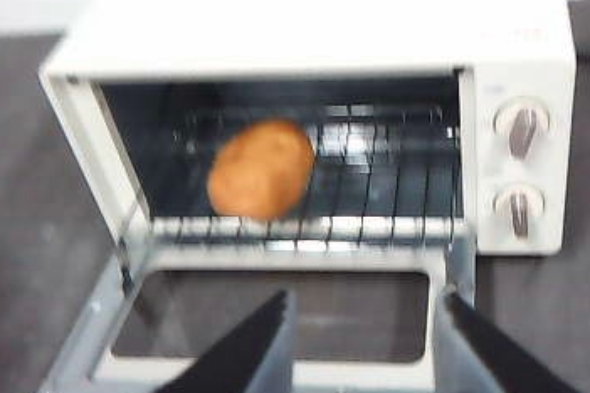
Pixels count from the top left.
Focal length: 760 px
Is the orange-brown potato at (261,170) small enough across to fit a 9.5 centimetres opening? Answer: yes
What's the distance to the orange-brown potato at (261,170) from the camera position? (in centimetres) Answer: About 53.6 centimetres.
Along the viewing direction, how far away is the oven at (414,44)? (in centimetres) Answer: Close to 50.1 centimetres.
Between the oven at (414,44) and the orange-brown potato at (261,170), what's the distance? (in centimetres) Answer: It comes to 14.0 centimetres.
